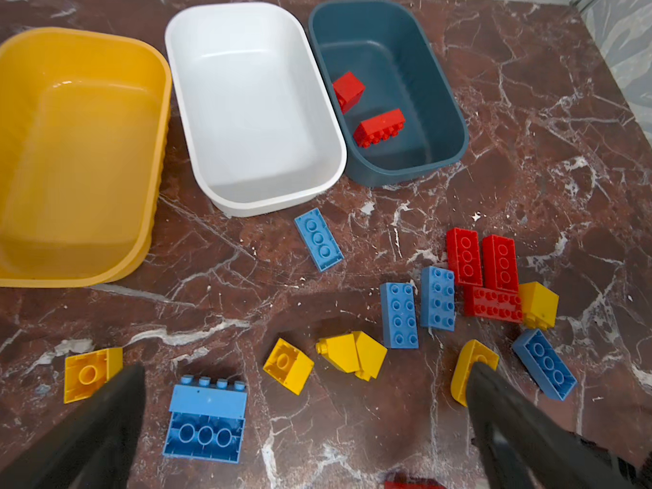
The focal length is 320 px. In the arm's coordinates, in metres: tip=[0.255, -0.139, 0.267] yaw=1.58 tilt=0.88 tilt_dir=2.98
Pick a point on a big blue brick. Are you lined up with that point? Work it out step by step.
Big blue brick: pixel (206, 427)
Spot straight below the gripper: (249, 357)
Offset right in the picture ~ -0.035 m
Offset up in the picture ~ -0.051 m
Picture right, in the arm's axes = (cos(yaw), sin(yaw)) = (cos(1.58), sin(1.58)) = (-0.009, 1.000)
Picture up, in the arm's axes = (-sin(yaw), cos(yaw)) = (-1.000, -0.009)
Move = offset right * picture right + offset up * picture up = -0.035 * (-0.009, 1.000) + (-0.051) * (-1.000, -0.009) = (0.051, -0.035) m
Target = tip + move = (0.255, -0.139) + (0.051, -0.035) = (0.306, -0.174) m
Length of the move = sqrt(0.051**2 + (-0.035)**2) = 0.062 m
Lined up (within 0.02 m)? 0.062 >= 0.02, so no
